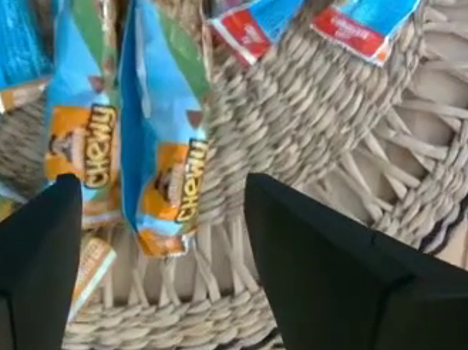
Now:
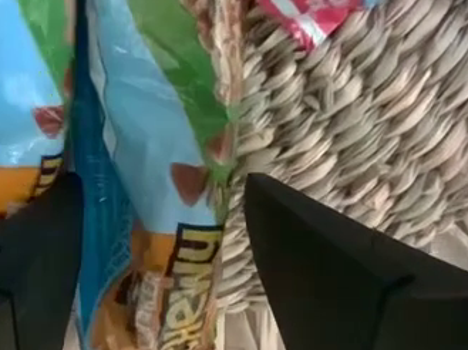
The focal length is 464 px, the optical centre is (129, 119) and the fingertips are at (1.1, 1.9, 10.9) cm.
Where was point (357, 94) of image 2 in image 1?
[275, 91]
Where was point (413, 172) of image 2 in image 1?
[309, 134]
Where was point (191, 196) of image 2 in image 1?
[195, 125]
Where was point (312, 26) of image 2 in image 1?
[246, 52]
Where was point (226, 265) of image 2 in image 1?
[209, 191]
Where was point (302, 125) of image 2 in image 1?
[247, 108]
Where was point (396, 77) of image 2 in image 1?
[294, 82]
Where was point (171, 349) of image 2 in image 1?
[184, 210]
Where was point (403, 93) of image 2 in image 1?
[299, 91]
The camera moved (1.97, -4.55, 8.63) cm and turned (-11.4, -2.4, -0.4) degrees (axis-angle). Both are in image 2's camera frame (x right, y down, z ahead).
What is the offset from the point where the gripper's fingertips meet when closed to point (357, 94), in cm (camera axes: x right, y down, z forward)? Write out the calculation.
Match in image 1: (275, 91)
Lens distortion: small
With the camera's turn undone = (275, 91) rotated by (11.4, 2.4, 0.4) degrees = (302, -4)
Shift in y = -4 - 94 = -98 px
Pixels from centre = -4 - 119 = -123 px
Depth = (focal length · move down - pixels from centre · move ahead) / shift = (464 · (-4.55) - (-123) · 8.63) / (-98) = (-2111.2 - (-1061.49)) / (-98) = -1049.71 / (-98) = 10.7 cm
Right of the camera = (x - centre x) · depth / focal length = (357 - 129) · 10.7 / 464 = 5.3 cm
Down from the camera = (y - centre y) · depth / focal length = (94 - 119) · 10.7 / 464 = -0.6 cm
Offset = (right, down, depth) - fingertips = (5.3, -0.6, 10.7) - (1.1, 1.9, 10.9) = (4.2, -2.5, -0.2) cm
Between the fingers? no
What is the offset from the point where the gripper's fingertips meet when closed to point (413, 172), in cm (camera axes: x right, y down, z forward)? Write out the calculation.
Match in image 1: (309, 134)
Lens distortion: small
With the camera's turn undone = (309, 134) rotated by (11.4, 2.4, 0.4) degrees = (335, 42)
Shift in y = 42 - 172 = -130 px
Pixels from centre = 42 - 119 = -77 px
Depth = (focal length · move down - pixels from centre · move ahead) / shift = (464 · (-4.55) - (-77) · 8.63) / (-130) = (-2111.2 - (-664.51)) / (-130) = -1446.69 / (-130) = 11.1 cm
Right of the camera = (x - centre x) · depth / focal length = (413 - 129) · 11.1 / 464 = 6.8 cm
Down from the camera = (y - centre y) · depth / focal length = (172 - 119) · 11.1 / 464 = 1.3 cm
Offset = (right, down, depth) - fingertips = (6.8, 1.3, 11.1) - (1.1, 1.9, 10.9) = (5.7, -0.6, 0.2) cm
Between the fingers? no
